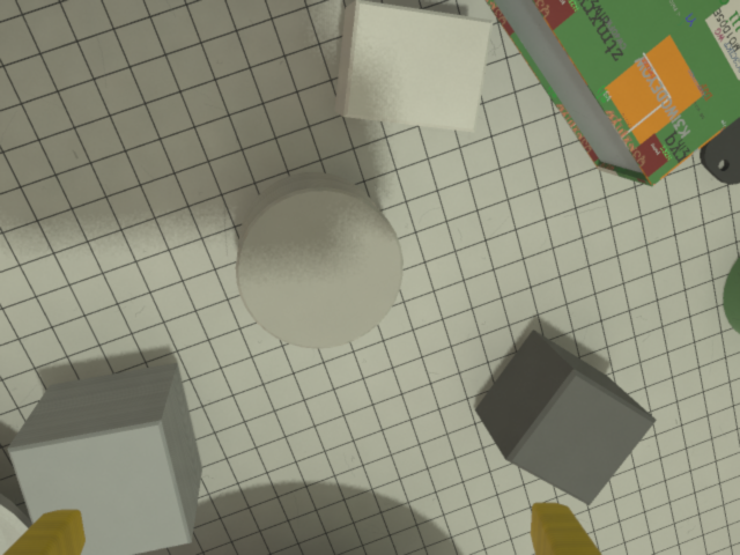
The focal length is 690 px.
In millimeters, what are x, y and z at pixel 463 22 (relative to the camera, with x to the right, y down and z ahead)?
(26, -70, 191)

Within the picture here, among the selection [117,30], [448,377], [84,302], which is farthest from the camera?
[448,377]

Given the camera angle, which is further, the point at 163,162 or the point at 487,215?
the point at 487,215

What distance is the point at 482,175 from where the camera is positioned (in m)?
0.233

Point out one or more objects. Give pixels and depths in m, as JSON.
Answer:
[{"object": "cylinder", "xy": [317, 261], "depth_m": 0.200}, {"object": "cube", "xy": [113, 459], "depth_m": 0.197}, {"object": "block", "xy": [412, 66], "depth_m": 0.192}]

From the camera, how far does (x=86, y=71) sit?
0.674ft

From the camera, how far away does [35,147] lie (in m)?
0.210

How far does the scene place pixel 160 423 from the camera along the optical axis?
0.197 meters

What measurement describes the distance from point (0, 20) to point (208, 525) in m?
0.182

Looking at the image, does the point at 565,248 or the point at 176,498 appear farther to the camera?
the point at 565,248

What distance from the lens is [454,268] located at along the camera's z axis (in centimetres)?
24.1

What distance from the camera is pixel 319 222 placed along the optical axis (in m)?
0.197

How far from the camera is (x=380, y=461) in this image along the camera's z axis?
259mm

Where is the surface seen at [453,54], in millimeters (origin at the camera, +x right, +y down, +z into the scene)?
(23, -62, 193)

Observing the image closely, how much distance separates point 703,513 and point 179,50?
0.271 metres

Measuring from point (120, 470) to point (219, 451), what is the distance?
0.053m

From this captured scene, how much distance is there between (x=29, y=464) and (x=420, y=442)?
0.434 ft

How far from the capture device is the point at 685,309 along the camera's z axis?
260mm
